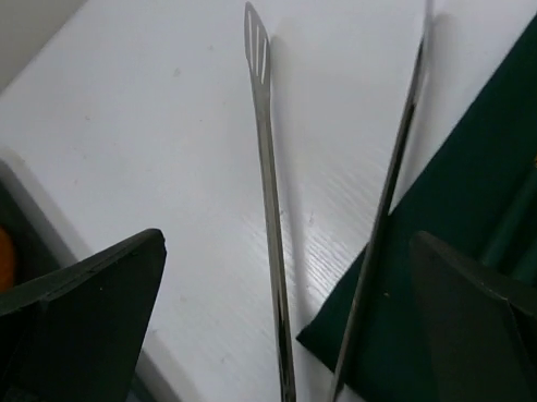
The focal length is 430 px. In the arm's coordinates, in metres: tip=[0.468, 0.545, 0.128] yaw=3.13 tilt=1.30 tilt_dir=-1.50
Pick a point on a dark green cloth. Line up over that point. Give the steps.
Dark green cloth: at (464, 189)
Going straight down, the gripper lands at: (340, 286)
Error right in the picture ≈ 0.067 m
Error up in the picture ≈ 0.046 m
Picture right, in the arm's axes = (cos(yaw), sin(yaw)) = (cos(3.13), sin(3.13)) = (-1.000, 0.012)
Picture up, in the arm's axes = (-sin(yaw), cos(yaw)) = (-0.012, -1.000)
Move = error right · picture right + error up · picture up = 0.067 · (-1.000, 0.012) + 0.046 · (-0.012, -1.000) = (-0.068, -0.045) m
Target = tip + move = (0.468, 0.545) + (-0.068, -0.045) = (0.400, 0.500) m
Length of the move = √((-0.068)² + (-0.045)²) = 0.082 m
Lined up to begin with (within 0.02 m)? 0.082 ≥ 0.02, so no
